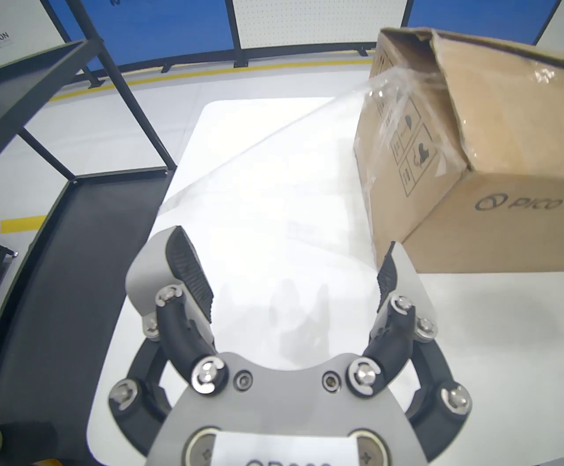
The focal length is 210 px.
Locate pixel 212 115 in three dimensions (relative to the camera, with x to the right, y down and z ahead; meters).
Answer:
(-0.158, -0.250, 0.439)

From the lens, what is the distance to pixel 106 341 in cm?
40.9

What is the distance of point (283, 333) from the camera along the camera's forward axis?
0.732 ft

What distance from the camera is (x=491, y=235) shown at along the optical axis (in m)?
0.169

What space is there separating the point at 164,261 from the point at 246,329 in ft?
0.551

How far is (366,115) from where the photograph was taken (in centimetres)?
29.7

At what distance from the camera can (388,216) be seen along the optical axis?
0.747 ft

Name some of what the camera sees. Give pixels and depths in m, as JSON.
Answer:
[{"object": "box", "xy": [462, 145], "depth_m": 0.123}]

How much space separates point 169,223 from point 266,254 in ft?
0.504

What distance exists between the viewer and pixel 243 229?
293mm

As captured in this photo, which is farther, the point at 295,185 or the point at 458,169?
the point at 295,185

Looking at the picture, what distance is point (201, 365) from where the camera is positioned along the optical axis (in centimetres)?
6.1

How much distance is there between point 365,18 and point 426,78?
7.854ft

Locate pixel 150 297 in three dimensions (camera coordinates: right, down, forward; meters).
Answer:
(-0.057, 0.027, 0.086)

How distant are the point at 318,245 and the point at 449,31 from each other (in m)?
2.771

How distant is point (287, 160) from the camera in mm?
359

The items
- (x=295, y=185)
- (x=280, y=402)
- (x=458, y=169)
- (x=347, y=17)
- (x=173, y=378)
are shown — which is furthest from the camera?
(x=347, y=17)

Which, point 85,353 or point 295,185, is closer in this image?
point 295,185
